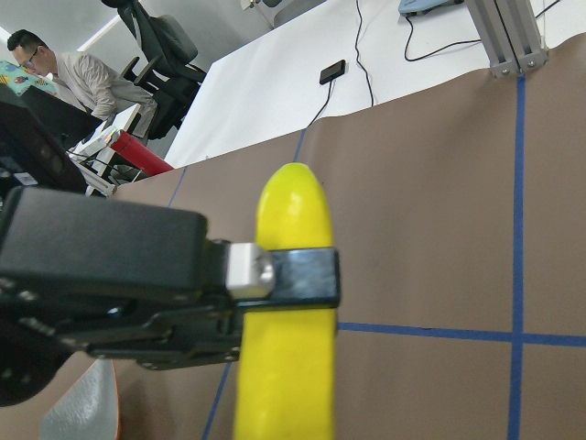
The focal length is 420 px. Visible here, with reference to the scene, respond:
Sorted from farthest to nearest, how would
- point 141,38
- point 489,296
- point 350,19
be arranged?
point 141,38, point 350,19, point 489,296

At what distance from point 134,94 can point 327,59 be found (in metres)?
1.92

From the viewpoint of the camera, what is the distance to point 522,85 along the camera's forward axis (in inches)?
22.45

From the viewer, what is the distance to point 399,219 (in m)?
0.58

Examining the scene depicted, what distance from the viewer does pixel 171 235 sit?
0.13 m

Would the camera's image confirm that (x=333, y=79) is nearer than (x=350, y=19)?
Yes

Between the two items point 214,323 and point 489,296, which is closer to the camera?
point 214,323

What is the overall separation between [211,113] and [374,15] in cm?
64.1

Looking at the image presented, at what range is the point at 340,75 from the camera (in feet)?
3.54

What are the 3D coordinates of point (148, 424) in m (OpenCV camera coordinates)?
(-0.235, 0.336, 0.687)

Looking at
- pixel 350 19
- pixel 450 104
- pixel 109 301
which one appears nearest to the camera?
pixel 109 301

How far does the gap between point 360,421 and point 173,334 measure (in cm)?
36.8

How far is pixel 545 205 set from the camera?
0.47 meters

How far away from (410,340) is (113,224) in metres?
0.43

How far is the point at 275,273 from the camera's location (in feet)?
0.49

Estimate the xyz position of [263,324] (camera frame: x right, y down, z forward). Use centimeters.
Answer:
(-1.1, 3.9, 15.4)

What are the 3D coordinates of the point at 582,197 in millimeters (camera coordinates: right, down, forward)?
(308, -22, 448)

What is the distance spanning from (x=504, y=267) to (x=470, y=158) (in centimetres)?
16.9

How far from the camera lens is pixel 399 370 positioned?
1.561 feet

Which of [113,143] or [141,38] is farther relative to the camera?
[141,38]

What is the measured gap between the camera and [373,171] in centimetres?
66.5

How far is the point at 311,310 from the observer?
153 millimetres

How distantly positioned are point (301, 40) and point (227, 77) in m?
0.36
